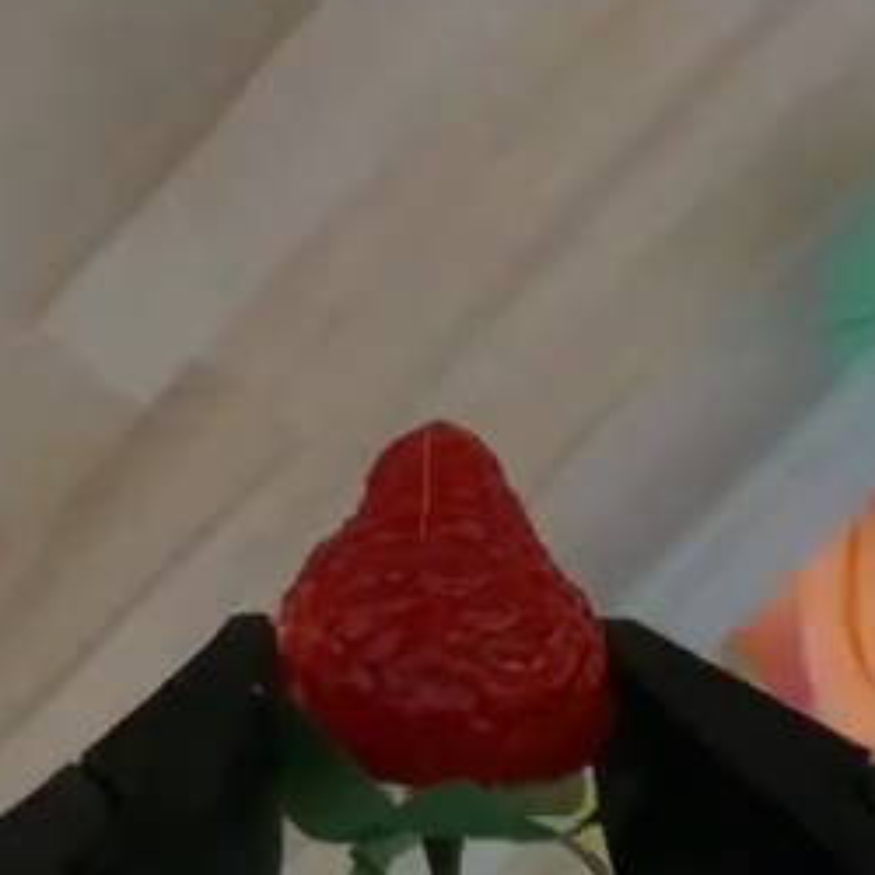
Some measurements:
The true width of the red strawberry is 0.02 m.
